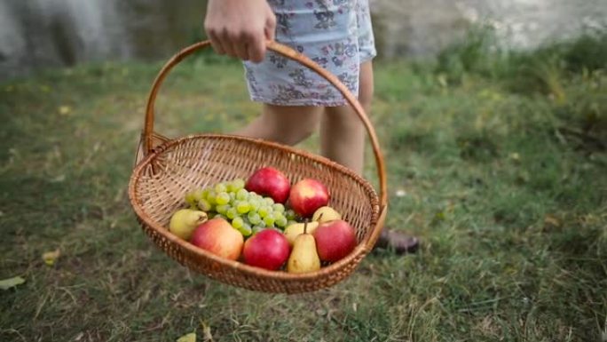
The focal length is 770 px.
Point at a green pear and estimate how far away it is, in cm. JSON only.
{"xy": [303, 254], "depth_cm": 118.4}
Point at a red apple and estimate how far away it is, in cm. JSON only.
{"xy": [218, 238], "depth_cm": 118.2}
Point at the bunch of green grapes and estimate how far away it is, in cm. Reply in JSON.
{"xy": [240, 207], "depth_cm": 126.1}
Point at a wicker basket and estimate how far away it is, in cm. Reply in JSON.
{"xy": [240, 162], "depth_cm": 142.7}
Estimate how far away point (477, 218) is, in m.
1.666
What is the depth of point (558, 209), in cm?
166.5
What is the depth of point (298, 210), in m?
1.320
